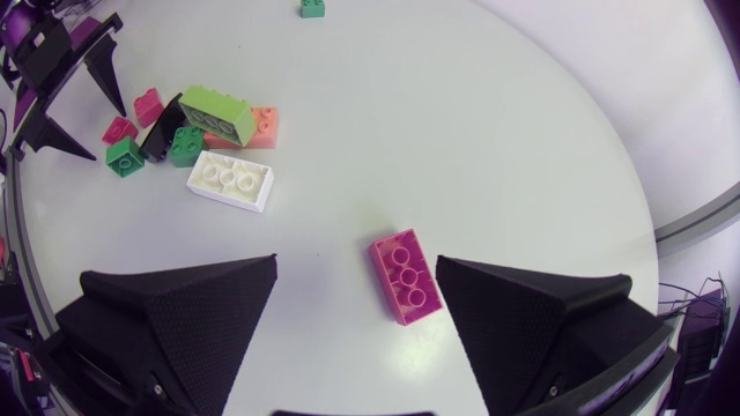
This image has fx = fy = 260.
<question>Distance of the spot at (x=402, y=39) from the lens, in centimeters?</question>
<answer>30.7 centimeters</answer>
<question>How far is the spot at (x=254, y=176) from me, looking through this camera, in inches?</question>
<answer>7.3 inches</answer>
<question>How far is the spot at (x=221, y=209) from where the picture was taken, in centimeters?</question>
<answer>19.0 centimeters</answer>
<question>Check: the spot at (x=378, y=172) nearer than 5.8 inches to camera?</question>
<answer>No</answer>
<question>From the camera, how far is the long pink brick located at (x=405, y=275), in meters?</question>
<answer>0.179 meters</answer>
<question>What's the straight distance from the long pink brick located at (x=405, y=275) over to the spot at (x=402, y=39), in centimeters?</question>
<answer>29.5 centimeters</answer>
